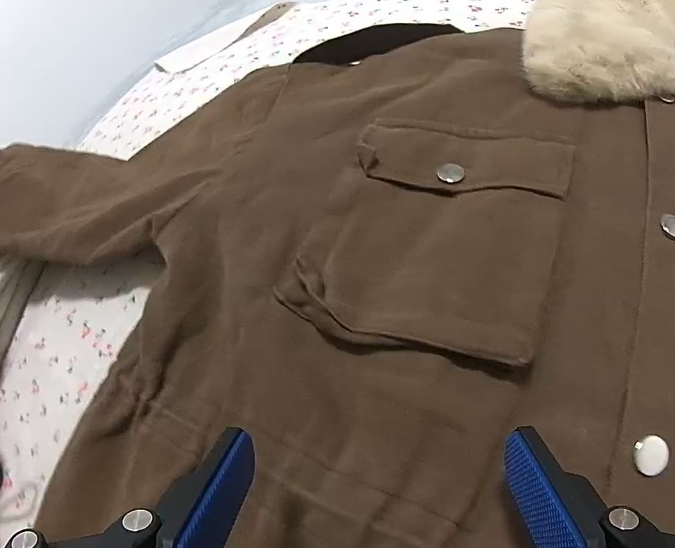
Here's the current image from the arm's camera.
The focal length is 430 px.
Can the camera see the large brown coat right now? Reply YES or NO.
YES

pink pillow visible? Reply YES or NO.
NO

